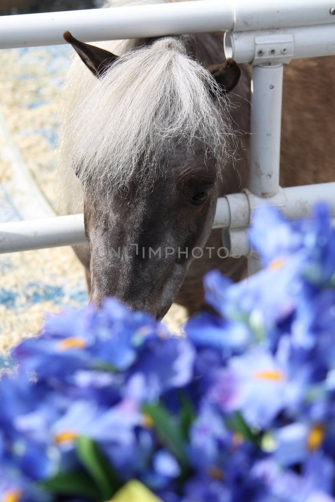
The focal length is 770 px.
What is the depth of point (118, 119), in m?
1.129
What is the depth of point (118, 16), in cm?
117.4
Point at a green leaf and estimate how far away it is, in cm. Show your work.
Location: (168, 432)
Opposite edges: (152, 405), (186, 467)
Apparent span = √((186 − 152)² + (467 − 405)²) = 71 px
Physical span ≈ 5.9 cm
Depth = focal length × physical span / apparent span = 770 × 5.9 / 71 = 64.0 cm
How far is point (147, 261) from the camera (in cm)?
116.1
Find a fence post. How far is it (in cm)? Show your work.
Location: (266, 134)
Opposite edges: (255, 271), (259, 55)
Apparent span = √((259 − 255)² + (271 − 55)²) = 216 px
Physical span ≈ 36.4 cm
Depth = focal length × physical span / apparent span = 770 × 36.4 / 216 = 129.8 cm
